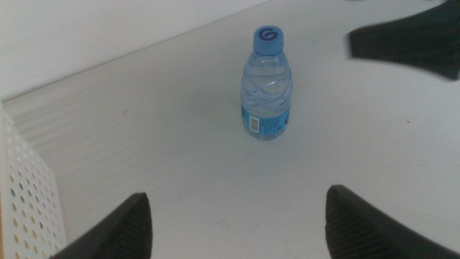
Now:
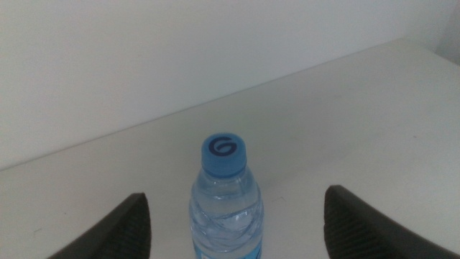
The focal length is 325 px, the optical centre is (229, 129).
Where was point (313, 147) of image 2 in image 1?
[329, 44]
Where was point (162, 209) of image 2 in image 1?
[213, 94]
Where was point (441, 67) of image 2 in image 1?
out of view
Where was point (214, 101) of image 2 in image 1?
[245, 8]
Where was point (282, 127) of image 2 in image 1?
[304, 29]
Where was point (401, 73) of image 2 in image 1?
out of view
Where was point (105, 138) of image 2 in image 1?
[159, 44]
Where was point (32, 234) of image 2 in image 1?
[122, 112]
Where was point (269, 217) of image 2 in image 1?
[294, 97]
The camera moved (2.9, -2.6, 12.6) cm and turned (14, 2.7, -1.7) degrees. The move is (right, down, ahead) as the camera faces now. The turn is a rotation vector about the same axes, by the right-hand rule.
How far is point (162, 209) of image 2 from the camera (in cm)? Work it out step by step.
Match in image 1: (213, 94)
Lens distortion: small
Corrected for the turn = (213, 94) rotated by (-14, -2.7, 1.7) degrees = (197, 173)
Disparity in y = 173 - 209 = -36 px
Pixels from centre = 173 - 129 = 44 px
Depth = (focal length * move down - pixels from centre * move ahead) / disparity = (325 * (-2.6) - 44 * 12.6) / (-36) = (-845 - 554.4) / (-36) = -1399.4 / (-36) = 38.9 cm
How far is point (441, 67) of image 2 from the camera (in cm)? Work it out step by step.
Match in image 1: out of view, so can't triangulate
Depth ~ 60.9 cm
